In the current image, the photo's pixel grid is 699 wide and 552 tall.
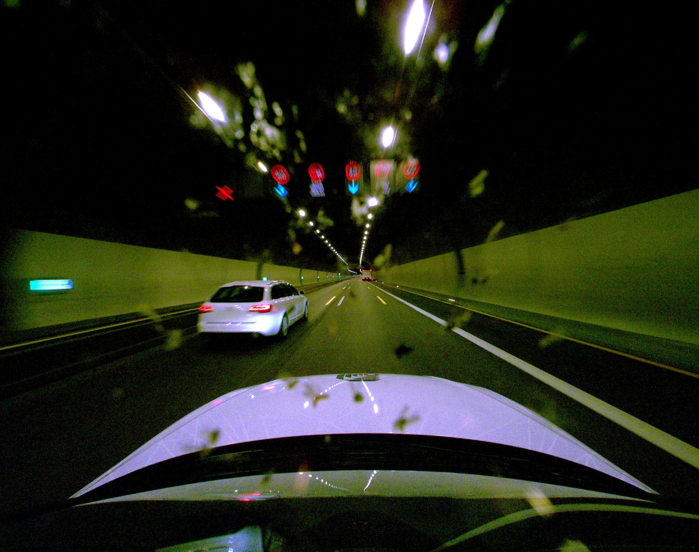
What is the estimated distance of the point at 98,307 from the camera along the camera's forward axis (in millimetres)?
10042

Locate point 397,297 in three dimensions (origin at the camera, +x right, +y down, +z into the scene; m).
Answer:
(3.10, 1.63, 19.00)

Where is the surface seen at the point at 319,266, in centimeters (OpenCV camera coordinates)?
(-860, -197, 6469)

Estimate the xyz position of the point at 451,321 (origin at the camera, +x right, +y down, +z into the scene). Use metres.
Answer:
(3.17, 1.53, 8.52)

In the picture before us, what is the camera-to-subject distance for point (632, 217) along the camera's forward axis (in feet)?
20.6

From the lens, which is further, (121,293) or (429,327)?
(121,293)

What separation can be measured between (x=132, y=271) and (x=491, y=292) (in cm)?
1674

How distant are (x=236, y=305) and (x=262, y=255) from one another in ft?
76.1

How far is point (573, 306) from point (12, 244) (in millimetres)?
16653

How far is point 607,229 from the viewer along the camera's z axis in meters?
6.92

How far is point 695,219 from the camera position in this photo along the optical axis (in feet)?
16.9

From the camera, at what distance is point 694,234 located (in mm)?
5225

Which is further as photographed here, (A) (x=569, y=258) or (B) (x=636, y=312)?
(A) (x=569, y=258)

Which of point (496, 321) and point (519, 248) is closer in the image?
point (496, 321)

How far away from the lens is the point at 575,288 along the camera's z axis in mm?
8038

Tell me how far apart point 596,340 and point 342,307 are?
9.31 meters

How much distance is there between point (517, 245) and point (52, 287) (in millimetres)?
16927

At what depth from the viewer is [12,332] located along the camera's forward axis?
7.28 meters

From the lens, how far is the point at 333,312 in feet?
36.1

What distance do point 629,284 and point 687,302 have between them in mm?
1222

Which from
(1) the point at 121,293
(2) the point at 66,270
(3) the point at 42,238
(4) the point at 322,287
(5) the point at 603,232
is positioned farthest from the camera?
(4) the point at 322,287

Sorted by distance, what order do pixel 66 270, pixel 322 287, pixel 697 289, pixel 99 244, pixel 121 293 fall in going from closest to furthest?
1. pixel 697 289
2. pixel 66 270
3. pixel 99 244
4. pixel 121 293
5. pixel 322 287

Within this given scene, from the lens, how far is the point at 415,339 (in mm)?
6214
